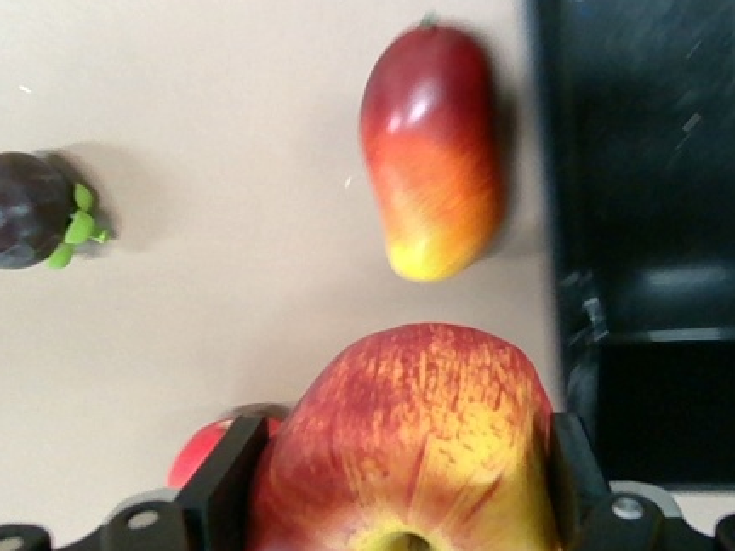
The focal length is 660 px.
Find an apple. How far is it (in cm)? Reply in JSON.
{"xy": [402, 478], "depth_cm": 11.9}
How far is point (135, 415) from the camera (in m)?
0.426
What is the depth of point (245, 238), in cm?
36.8
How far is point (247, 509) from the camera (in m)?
0.138
